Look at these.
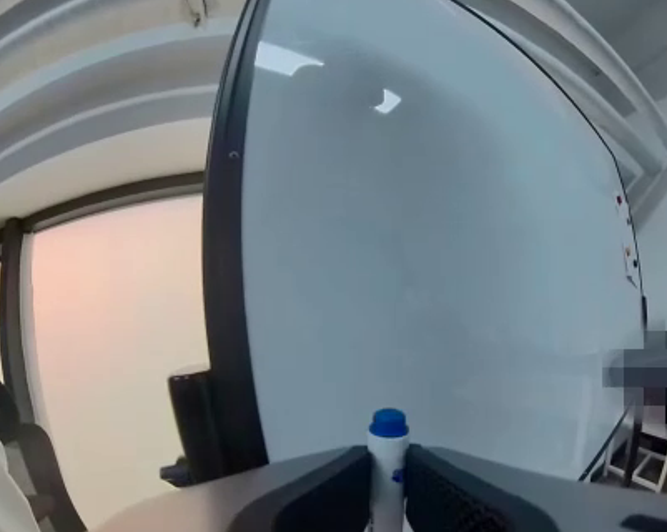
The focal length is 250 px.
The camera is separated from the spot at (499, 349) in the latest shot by 0.172 metres.
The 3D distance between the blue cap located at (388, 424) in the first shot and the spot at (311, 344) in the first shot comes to 0.062 metres.
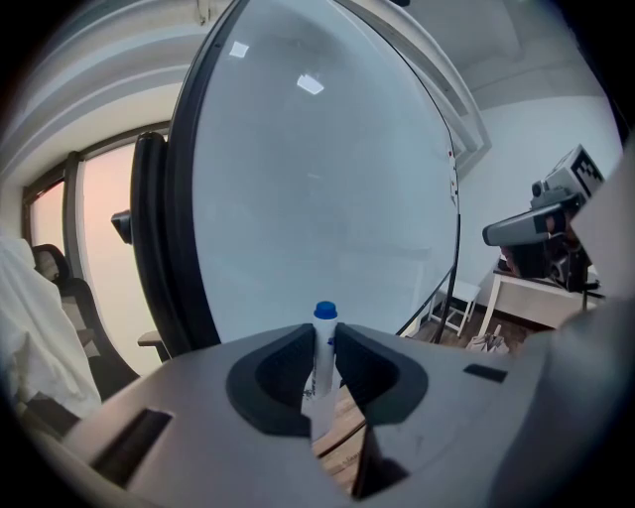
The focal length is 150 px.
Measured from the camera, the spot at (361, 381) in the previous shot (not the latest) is 0.136 metres away.
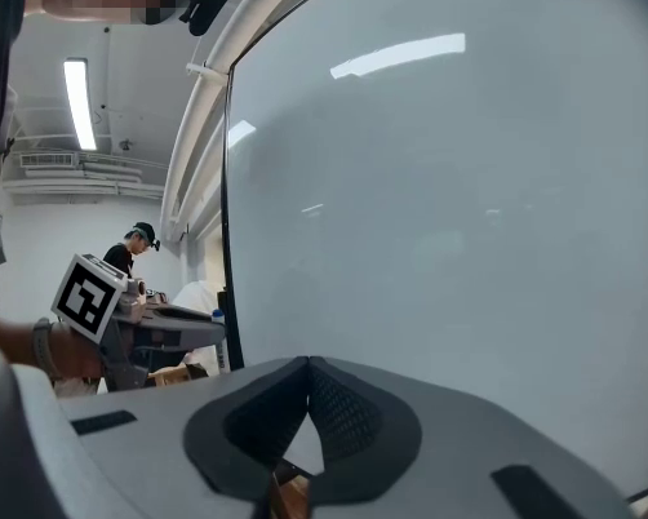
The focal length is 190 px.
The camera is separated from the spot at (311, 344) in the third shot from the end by 0.133 metres.
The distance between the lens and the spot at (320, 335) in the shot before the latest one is 0.104 metres.
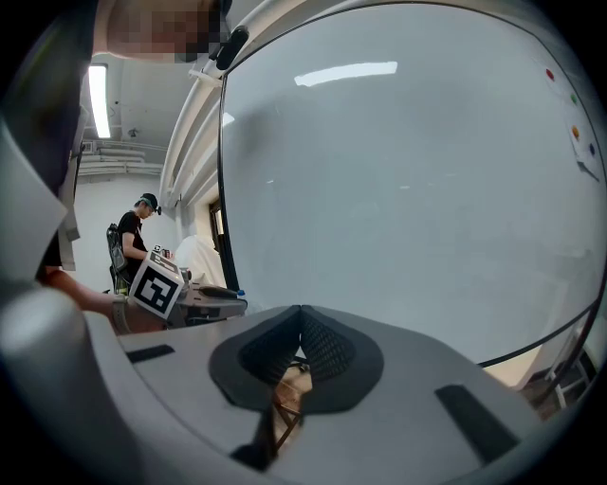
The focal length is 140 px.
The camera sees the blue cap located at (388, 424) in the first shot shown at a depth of 0.085 metres.
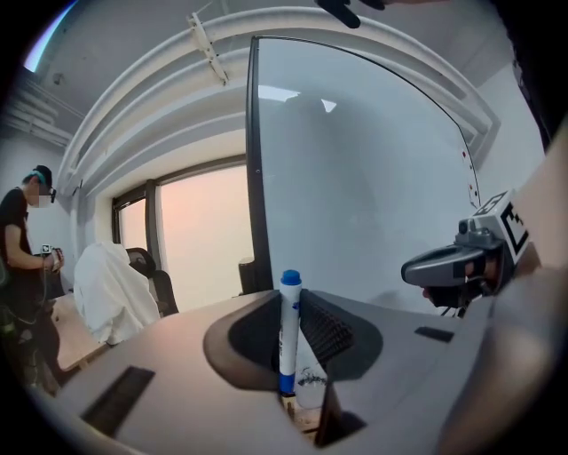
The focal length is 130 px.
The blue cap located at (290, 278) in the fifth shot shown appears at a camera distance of 0.099 metres.
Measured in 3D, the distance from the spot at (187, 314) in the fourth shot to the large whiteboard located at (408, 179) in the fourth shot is 0.378 metres.
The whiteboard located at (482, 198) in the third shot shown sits 0.123 metres from the camera.
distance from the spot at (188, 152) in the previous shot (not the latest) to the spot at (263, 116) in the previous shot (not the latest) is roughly 1.417 metres
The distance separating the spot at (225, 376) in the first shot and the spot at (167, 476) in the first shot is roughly 0.062 metres.
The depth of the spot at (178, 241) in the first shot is 0.936 metres.
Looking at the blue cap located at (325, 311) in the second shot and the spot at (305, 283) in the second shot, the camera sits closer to the blue cap located at (325, 311) in the second shot.
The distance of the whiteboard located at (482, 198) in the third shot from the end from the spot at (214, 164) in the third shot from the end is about 1.524 metres.
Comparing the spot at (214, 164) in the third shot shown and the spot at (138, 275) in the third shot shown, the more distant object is the spot at (138, 275) in the third shot shown.
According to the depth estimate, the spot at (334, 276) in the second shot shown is 0.160 metres from the camera.
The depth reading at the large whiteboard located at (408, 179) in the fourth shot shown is 0.159 metres.
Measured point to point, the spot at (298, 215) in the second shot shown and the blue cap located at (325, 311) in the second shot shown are 0.081 metres apart.
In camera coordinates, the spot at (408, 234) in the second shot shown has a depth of 0.261 metres.
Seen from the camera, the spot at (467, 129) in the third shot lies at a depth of 0.124 metres.
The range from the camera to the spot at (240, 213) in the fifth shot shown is 1.005 metres.
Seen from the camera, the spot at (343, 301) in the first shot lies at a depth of 0.145 metres.
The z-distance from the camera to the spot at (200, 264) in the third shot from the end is 2.318 metres.
